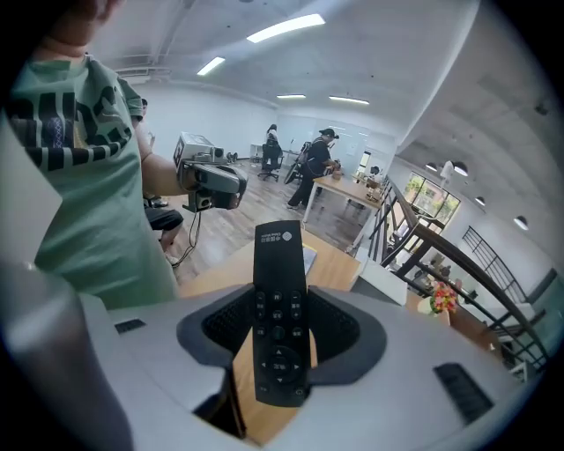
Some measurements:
Given pixel (261, 118) and pixel (322, 266), the farther one from the lens is pixel (261, 118).
The camera sees pixel (253, 126) at a depth of 5125 millimetres.
The actual distance between pixel (223, 140) and the remote control seen at (278, 304) is close to 6047 millimetres.
The distance from pixel (325, 279) to pixel (173, 264) is 1483 millimetres.
Seen from the camera, of pixel (223, 140) and the remote control seen at (278, 304) the further one is pixel (223, 140).
Looking at pixel (173, 264) and pixel (200, 140), the one further back is pixel (173, 264).
